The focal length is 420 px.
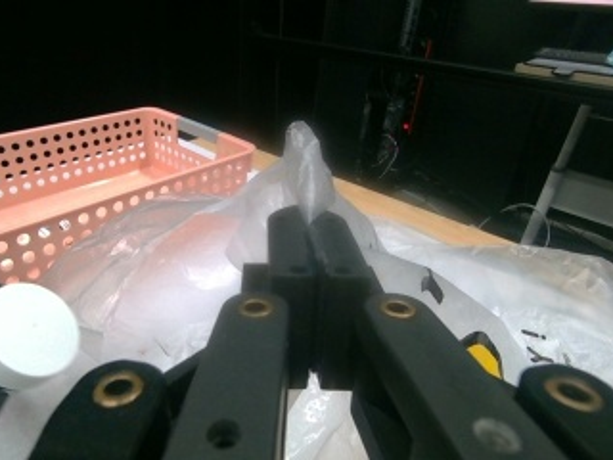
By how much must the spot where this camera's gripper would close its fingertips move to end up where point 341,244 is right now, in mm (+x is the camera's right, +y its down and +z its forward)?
(9, -3, -21)

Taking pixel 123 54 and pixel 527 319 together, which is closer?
pixel 527 319

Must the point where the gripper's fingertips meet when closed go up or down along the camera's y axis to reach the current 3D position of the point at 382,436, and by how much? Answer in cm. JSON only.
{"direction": "down", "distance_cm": 2.9}

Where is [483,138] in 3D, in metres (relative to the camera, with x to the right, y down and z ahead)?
(0.699, -0.362, 1.719)

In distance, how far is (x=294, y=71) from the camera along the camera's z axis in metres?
1.442

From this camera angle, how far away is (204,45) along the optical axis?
1414 mm

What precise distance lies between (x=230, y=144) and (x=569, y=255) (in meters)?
0.316

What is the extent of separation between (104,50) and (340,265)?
51.57 inches

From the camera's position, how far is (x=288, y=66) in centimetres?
143.8

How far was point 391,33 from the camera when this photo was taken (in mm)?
1824

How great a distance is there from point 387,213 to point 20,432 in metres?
0.413

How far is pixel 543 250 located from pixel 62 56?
3.888 ft

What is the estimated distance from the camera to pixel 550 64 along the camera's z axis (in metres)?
1.092

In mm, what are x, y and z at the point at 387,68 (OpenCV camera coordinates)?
(205, -413, 1082)

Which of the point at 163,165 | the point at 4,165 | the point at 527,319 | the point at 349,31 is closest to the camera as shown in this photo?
the point at 527,319

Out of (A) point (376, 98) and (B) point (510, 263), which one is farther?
(A) point (376, 98)

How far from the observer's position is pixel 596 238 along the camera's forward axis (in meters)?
1.637

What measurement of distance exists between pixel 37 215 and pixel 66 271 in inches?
7.33

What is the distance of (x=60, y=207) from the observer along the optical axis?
44.5 cm

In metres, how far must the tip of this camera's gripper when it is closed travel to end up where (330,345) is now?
0.036

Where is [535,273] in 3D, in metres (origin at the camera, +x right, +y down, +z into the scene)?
(0.156, 0.029, 0.299)

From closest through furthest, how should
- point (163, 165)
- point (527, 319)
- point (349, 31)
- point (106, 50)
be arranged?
1. point (527, 319)
2. point (163, 165)
3. point (106, 50)
4. point (349, 31)

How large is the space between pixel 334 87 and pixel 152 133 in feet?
3.637

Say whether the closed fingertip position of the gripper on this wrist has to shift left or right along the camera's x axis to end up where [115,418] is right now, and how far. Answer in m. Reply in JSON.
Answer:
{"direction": "left", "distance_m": 0.022}

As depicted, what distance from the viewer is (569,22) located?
1533mm

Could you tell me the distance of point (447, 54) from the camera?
1.865 meters

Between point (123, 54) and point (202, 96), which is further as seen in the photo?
point (202, 96)
